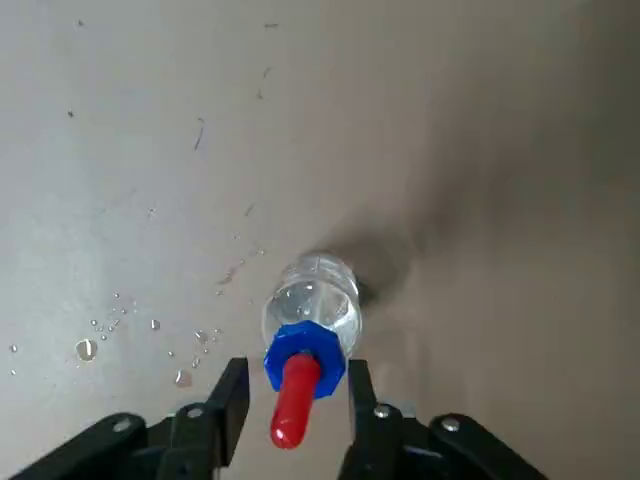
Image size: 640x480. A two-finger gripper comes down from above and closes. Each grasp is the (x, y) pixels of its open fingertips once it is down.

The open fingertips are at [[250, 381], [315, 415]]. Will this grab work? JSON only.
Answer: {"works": true}

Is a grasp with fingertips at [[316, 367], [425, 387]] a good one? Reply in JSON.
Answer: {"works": false, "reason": "finger_hits_object"}

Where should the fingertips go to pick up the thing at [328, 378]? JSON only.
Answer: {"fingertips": [[242, 360], [359, 384]]}

